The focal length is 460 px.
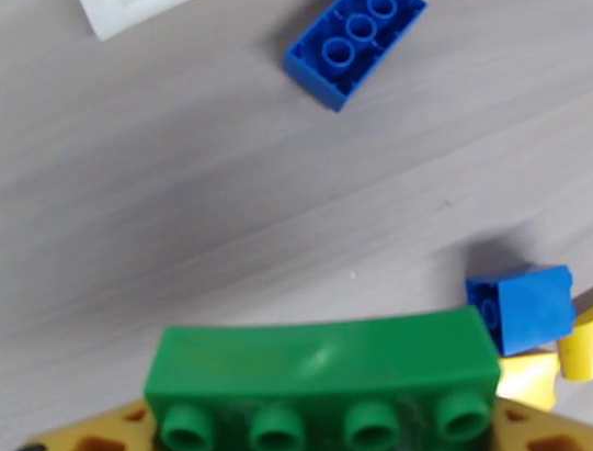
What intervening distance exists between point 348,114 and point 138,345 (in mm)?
136

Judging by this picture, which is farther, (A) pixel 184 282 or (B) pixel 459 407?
(A) pixel 184 282

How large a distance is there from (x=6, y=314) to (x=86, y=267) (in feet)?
0.17

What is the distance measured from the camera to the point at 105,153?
0.616 ft

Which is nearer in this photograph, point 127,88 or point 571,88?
point 127,88

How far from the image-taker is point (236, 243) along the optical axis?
0.19 meters

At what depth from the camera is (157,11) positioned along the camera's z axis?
0.17m

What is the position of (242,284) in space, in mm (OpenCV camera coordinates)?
(-22, 25, 190)

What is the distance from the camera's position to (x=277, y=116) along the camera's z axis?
19.6 centimetres

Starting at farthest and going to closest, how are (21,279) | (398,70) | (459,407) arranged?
(398,70) > (21,279) > (459,407)

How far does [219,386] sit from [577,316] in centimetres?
20.9

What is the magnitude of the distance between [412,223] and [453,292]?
3.7cm

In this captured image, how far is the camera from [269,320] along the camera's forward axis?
0.624ft

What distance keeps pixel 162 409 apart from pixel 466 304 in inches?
6.38

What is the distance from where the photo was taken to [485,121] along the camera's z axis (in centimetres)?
20.6

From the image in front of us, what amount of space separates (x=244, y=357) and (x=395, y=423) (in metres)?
0.03

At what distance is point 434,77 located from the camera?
205 millimetres

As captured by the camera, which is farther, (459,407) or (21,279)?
(21,279)

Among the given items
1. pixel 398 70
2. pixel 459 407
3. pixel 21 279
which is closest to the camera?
pixel 459 407

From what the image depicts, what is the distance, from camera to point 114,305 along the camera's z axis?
0.603 feet

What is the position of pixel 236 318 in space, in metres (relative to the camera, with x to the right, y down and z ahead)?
(-0.025, 0.039, 0.189)

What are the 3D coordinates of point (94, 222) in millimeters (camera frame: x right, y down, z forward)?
(-87, -1, 185)

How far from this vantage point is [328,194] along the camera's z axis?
0.20 meters
